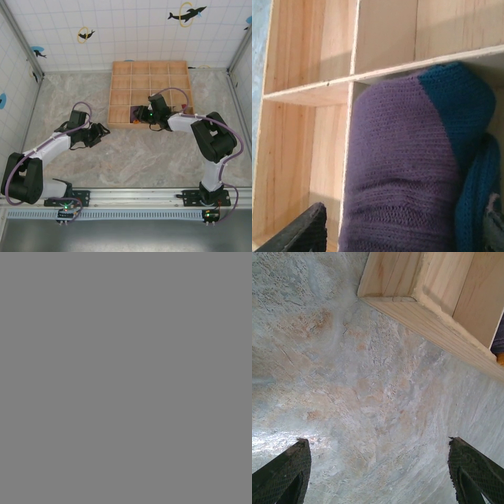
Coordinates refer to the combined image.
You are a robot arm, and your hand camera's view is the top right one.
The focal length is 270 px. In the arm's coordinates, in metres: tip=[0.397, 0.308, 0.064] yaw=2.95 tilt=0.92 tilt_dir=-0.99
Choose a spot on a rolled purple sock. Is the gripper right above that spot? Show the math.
Rolled purple sock: at (403, 175)
Where the gripper would land: (400, 217)
Error right in the picture ≈ 0.005 m
Error up in the picture ≈ 0.015 m
Picture right, in the arm's axes = (cos(yaw), sin(yaw)) = (cos(2.95), sin(2.95)) = (-0.982, 0.190)
Picture up, in the arm's axes = (-sin(yaw), cos(yaw)) = (-0.190, -0.982)
Move = error right × picture right + error up × picture up = 0.005 × (-0.982, 0.190) + 0.015 × (-0.190, -0.982) = (-0.008, -0.014) m
Goal = tip + move = (0.397, 0.308) + (-0.008, -0.014) = (0.389, 0.294) m
Distance to move = √((-0.008)² + (-0.014)²) = 0.016 m
Lined up (within 0.02 m)? 0.016 < 0.02, so yes
